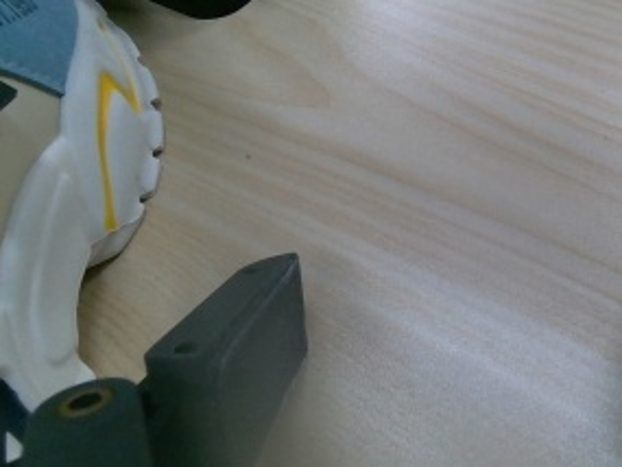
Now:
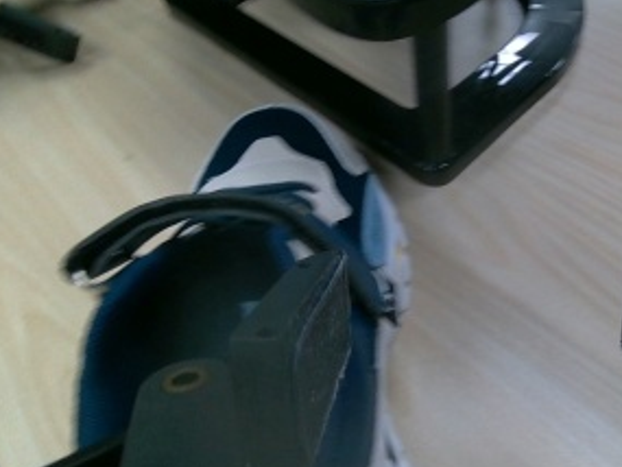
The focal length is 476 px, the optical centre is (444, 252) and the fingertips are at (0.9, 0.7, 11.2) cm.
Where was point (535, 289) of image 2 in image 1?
[378, 129]
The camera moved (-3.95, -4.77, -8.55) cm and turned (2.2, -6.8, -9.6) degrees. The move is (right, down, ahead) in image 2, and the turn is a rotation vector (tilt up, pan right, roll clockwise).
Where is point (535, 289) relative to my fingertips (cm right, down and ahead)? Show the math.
In image 1: (378, 129)
Lens distortion: small
Without the rotation = (378, 129) rotated by (-2.2, 6.8, 9.6) degrees = (455, 145)
Parallax in y = 145 − 289 = -144 px
Pixels from centre = 145 − 252 = -107 px
Depth = (focal length × move down − pixels from centre × move ahead) / parallax = (476 × (-4.77) − (-107) × (-8.55)) / (-144) = (-2270.52 − 914.85) / (-144) = -3185.37 / (-144) = 22.1 cm
Right of the camera = (x − centre x) × depth / focal length = (535 − 444) × 22.1 / 476 = 4.2 cm
Down from the camera = (y − centre y) × depth / focal length = (289 − 252) × 22.1 / 476 = 1.7 cm
Offset = (right, down, depth) − fingertips = (4.2, 1.7, 22.1) − (0.9, 0.7, 11.2) = (3.3, 1.0, 10.9) cm
Between the fingers? no
